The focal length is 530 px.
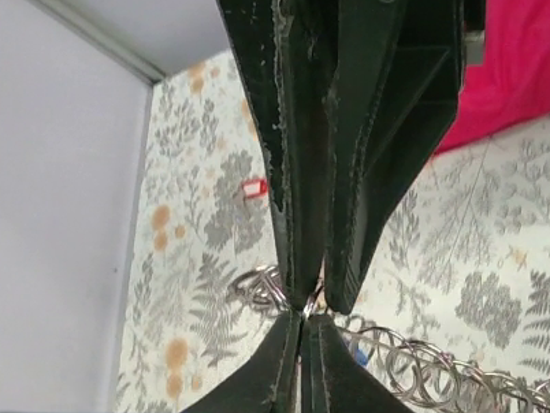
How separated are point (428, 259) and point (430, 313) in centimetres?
5.6

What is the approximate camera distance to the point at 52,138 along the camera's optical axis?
0.801m

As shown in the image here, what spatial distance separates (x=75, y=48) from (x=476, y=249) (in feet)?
2.272

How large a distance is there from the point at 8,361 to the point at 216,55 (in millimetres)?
535

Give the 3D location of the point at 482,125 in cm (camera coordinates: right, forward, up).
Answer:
(20.7, 52.7, 8.1)

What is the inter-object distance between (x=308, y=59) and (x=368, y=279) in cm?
45.3

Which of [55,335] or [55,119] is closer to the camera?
[55,335]

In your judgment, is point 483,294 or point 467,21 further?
point 483,294

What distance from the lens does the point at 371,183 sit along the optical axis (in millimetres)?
148

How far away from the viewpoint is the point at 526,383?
16.19 inches

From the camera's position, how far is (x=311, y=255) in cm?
13.6

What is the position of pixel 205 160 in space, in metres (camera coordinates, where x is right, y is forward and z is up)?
(-0.099, 0.793, 0.065)

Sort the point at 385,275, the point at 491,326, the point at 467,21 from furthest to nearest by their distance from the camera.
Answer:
the point at 385,275
the point at 491,326
the point at 467,21

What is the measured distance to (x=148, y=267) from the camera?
78.4cm

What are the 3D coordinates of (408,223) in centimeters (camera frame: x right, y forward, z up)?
(14.0, 55.2, -1.8)

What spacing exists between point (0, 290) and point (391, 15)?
27.24 inches

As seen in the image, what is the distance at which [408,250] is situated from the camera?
0.540 m

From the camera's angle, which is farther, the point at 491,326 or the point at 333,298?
the point at 491,326

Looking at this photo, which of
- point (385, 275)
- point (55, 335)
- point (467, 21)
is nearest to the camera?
point (467, 21)

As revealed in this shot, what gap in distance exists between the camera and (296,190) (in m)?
0.131

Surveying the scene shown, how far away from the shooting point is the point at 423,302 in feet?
1.670

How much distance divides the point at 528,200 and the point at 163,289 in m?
0.489

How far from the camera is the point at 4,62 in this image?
2.527 ft
